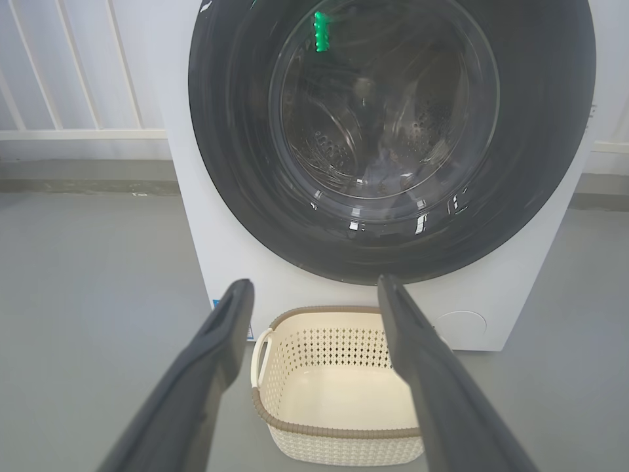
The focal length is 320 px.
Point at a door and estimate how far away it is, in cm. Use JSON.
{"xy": [233, 164], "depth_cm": 42.6}
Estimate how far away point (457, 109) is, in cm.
40.9
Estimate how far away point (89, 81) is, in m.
1.06
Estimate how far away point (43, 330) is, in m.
0.68
